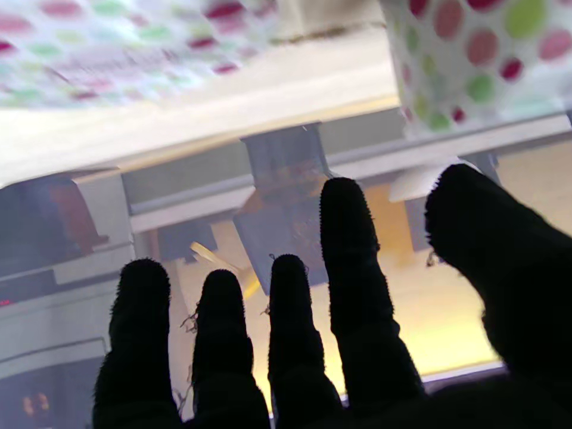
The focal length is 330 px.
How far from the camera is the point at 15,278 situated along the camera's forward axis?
0.539 meters

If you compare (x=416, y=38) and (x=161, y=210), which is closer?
(x=416, y=38)

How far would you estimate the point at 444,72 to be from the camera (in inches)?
4.35

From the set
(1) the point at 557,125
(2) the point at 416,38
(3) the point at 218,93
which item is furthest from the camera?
(1) the point at 557,125

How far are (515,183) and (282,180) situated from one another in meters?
0.367

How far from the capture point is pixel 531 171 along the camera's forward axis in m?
0.496

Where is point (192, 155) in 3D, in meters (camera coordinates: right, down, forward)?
(-0.146, -0.093, 0.519)

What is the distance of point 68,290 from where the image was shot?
536mm

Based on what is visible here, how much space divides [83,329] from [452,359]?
59.9 centimetres

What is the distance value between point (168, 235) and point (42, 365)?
300mm

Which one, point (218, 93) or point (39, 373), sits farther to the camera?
point (39, 373)

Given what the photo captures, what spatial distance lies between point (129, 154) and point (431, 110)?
491 mm

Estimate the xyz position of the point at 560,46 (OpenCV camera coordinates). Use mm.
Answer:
(75, -46, 85)

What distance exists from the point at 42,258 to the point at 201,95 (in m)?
0.453

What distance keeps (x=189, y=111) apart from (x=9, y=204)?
42.1 cm

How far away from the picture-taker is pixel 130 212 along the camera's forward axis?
0.529 m

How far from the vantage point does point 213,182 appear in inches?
20.21

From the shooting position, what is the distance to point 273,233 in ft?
1.664

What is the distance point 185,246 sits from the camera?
515mm

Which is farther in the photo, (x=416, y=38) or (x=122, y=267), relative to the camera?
(x=122, y=267)

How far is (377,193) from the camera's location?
1.643 feet

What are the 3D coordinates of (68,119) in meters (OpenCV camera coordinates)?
(-0.165, -0.072, 0.253)

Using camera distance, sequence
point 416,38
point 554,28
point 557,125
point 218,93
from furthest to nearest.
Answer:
1. point 557,125
2. point 218,93
3. point 416,38
4. point 554,28
